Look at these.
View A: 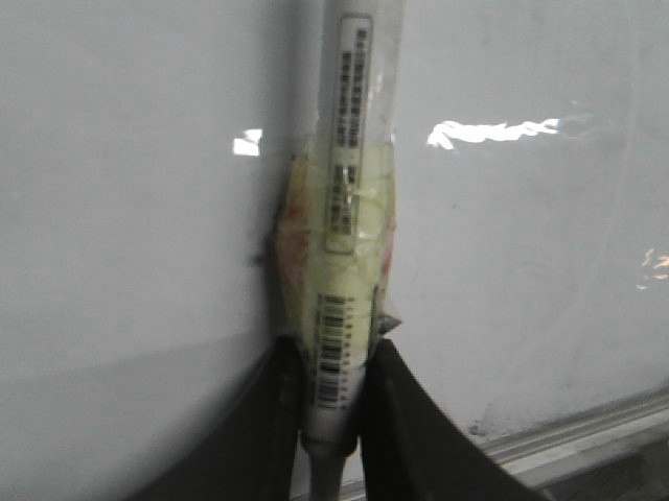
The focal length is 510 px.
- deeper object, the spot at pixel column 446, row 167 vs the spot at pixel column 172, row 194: spot at pixel column 446, row 167
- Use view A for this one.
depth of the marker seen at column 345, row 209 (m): 0.097
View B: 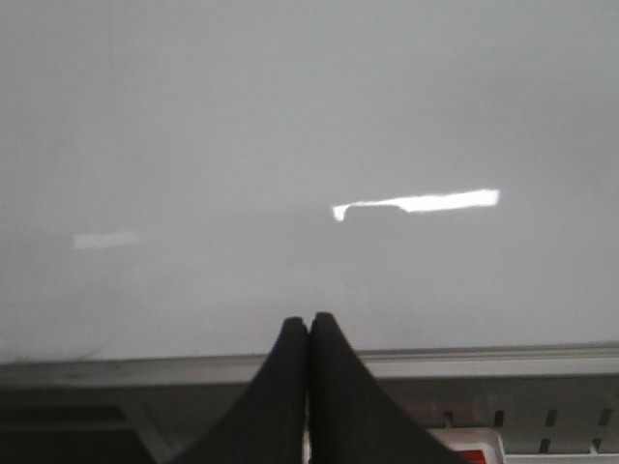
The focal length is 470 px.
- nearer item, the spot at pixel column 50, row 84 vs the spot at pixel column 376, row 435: spot at pixel column 376, row 435
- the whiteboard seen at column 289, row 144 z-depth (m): 0.300
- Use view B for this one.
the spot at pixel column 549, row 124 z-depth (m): 0.275
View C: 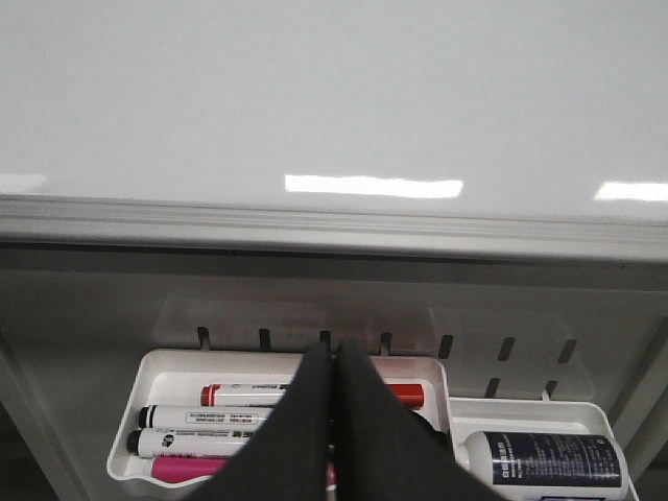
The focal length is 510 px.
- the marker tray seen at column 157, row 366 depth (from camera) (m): 0.343
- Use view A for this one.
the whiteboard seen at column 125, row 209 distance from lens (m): 0.112
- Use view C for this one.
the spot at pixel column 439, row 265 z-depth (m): 0.277
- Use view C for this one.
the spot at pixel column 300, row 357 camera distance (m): 0.343
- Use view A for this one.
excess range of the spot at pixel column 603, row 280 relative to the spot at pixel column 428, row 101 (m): 0.036
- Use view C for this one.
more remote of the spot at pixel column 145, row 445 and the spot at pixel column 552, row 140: spot at pixel column 145, row 445
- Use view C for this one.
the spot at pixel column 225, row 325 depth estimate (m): 0.327
